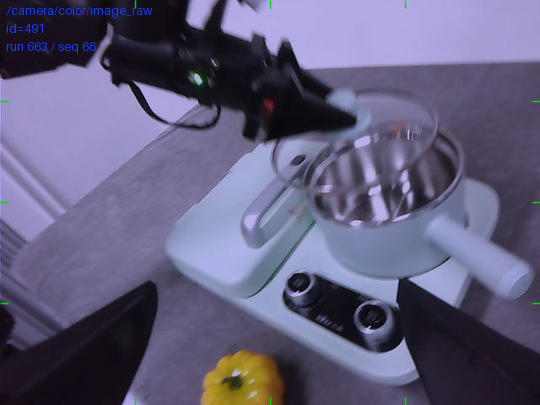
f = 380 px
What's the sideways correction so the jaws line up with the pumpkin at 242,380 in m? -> 0.03 meters to the left
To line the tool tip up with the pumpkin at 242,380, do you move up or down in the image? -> Down
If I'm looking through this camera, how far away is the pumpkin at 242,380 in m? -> About 0.37 meters
